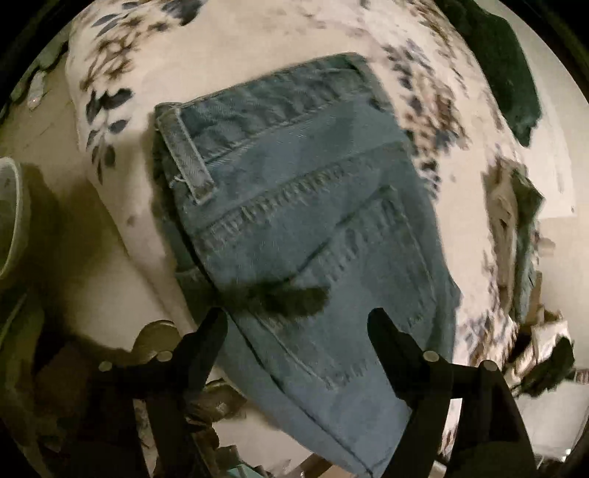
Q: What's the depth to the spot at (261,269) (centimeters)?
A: 12.3 centimeters
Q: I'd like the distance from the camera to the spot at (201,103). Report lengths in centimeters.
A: 9.2 centimeters
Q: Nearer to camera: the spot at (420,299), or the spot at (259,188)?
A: The spot at (259,188)
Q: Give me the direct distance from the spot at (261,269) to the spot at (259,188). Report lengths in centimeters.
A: 4.4 centimeters
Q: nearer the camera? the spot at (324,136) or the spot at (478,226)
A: The spot at (324,136)
